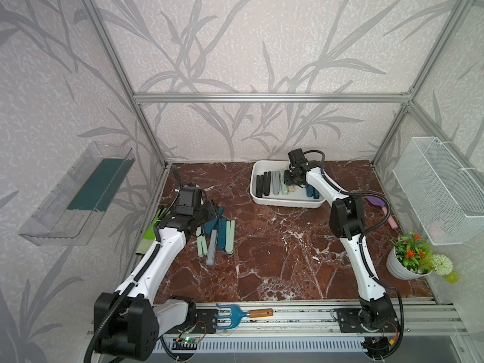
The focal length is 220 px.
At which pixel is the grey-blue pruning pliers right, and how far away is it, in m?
(276, 176), 1.137 m
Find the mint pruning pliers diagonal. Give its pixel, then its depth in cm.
(283, 188), 107.6 cm
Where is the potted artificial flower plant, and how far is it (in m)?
(410, 257), 0.742 m
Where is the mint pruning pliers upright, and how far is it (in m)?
(230, 226), 0.957 m
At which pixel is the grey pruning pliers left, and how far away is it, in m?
(210, 258), 0.865 m
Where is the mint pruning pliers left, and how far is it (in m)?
(202, 251), 0.889 m
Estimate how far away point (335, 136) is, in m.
1.157
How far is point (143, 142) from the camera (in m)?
1.087
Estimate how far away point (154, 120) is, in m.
1.059
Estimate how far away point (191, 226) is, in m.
0.586
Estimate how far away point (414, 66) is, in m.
0.880
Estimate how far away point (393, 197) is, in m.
1.122
